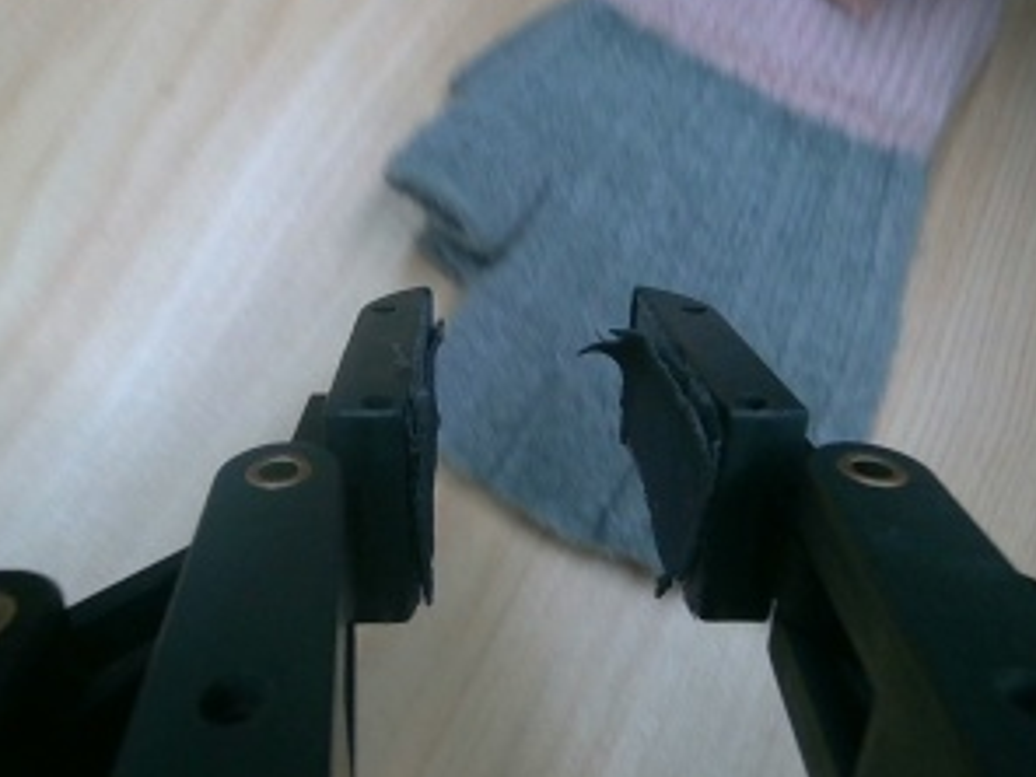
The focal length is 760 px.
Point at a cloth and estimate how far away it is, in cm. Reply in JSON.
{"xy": [677, 145], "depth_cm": 17.7}
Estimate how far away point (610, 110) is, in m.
0.179
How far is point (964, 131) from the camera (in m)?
0.195
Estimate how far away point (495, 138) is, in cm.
17.0
